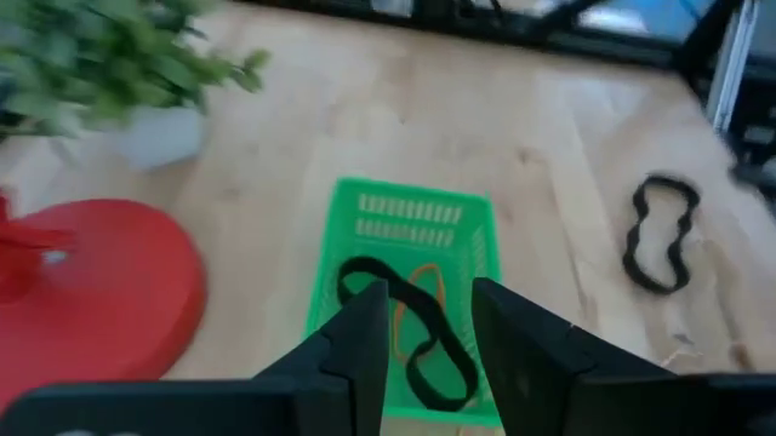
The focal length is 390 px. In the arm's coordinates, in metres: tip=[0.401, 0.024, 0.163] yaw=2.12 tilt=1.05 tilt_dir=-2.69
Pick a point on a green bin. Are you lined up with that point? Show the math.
Green bin: pixel (414, 225)
Going straight down, the gripper lands at: (367, 425)
Error right in the image ≈ 0.027 m
Error up in the image ≈ 0.134 m
Image right, in the arm's axes = (cos(yaw), sin(yaw)) = (cos(2.12), sin(2.12)) = (-0.522, 0.853)
Image up, in the arm's axes = (-sin(yaw), cos(yaw)) = (-0.853, -0.522)
Move = error right × image right + error up × image up = 0.027 × (-0.522, 0.853) + 0.134 × (-0.853, -0.522) = (-0.128, -0.047) m
Target = tip + move = (0.401, 0.024) + (-0.128, -0.047) = (0.273, -0.023) m
Length of the move = √((-0.128)² + (-0.047)²) = 0.136 m
Lined up (within 0.02 m)? 0.136 ≥ 0.02, so no
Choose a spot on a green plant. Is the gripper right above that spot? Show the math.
Green plant: pixel (101, 58)
Going straight down, the gripper lands at: (367, 425)
Error right in the image ≈ -0.174 m
Error up in the image ≈ 0.162 m
Image right, in the arm's axes = (cos(yaw), sin(yaw)) = (cos(2.12), sin(2.12)) = (-0.522, 0.853)
Image up, in the arm's axes = (-sin(yaw), cos(yaw)) = (-0.853, -0.522)
Move = error right × image right + error up × image up = -0.174 × (-0.522, 0.853) + 0.162 × (-0.853, -0.522) = (-0.047, -0.233) m
Target = tip + move = (0.401, 0.024) + (-0.047, -0.233) = (0.354, -0.209) m
Length of the move = √((-0.047)² + (-0.233)²) = 0.238 m
Lined up (within 0.02 m)? 0.238 ≥ 0.02, so no
